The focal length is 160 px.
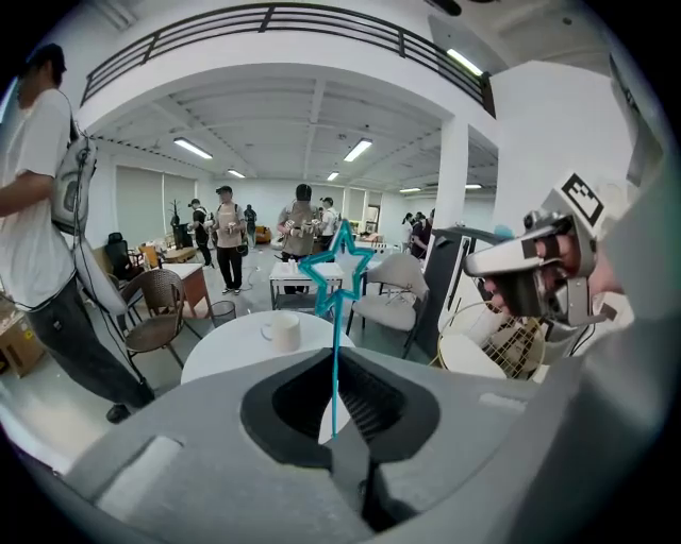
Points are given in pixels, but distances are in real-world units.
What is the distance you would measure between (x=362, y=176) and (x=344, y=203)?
3.386 ft

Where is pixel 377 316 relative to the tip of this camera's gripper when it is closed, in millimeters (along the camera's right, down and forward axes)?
(251, 250, 897)

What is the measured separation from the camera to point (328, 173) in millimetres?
4775

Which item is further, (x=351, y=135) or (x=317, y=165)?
(x=317, y=165)

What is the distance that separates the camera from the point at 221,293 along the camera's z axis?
2304 mm

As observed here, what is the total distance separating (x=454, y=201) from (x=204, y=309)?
312.2 centimetres

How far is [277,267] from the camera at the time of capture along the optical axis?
1556mm

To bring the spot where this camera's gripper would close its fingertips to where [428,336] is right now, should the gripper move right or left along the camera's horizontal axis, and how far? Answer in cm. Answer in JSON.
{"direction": "right", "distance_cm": 77.2}

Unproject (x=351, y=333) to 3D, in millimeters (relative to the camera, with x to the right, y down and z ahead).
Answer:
(135, 597, 1446)

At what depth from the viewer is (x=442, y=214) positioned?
1569 millimetres

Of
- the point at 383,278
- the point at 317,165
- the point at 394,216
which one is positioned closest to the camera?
the point at 383,278

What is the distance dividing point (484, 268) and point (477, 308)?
3.444 feet

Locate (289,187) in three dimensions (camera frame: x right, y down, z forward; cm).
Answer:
(-156.5, -273.2, 489.8)

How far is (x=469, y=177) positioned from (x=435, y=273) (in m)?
4.111

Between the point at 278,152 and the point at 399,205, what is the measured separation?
3.932 meters

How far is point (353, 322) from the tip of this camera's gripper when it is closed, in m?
1.578

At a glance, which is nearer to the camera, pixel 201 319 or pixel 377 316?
pixel 377 316

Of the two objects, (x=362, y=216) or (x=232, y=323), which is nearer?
(x=232, y=323)

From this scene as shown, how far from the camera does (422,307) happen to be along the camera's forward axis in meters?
0.943

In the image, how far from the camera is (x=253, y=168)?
4.364 metres

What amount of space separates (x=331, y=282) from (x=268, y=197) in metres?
4.745

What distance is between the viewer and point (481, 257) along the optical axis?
0.438ft

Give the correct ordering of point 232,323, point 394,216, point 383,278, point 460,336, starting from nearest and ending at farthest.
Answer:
point 232,323
point 460,336
point 383,278
point 394,216

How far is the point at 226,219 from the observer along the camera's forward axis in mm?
1967

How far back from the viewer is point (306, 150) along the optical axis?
2.961 meters

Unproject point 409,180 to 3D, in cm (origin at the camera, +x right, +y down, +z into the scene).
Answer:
(232.0, -290.0, 456.0)

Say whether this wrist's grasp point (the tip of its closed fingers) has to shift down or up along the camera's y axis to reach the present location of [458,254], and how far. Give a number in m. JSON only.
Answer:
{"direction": "up", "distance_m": 0.163}
